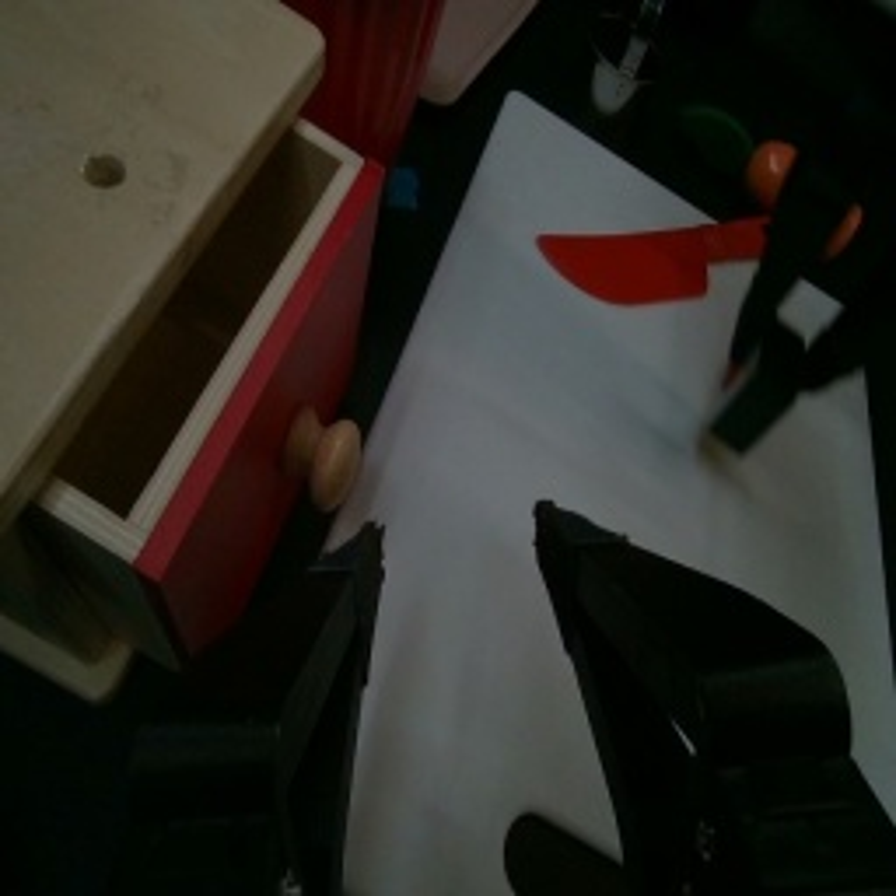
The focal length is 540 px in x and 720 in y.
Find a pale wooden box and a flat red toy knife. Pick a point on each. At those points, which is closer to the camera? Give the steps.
Pale wooden box: at (124, 246), depth ≈ 11.2 cm
Flat red toy knife: at (649, 267), depth ≈ 32.0 cm
Comparison: 11.2 < 32.0
Closer: pale wooden box
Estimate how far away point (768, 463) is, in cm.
29.1
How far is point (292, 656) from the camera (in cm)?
8.4
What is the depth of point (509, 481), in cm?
24.2
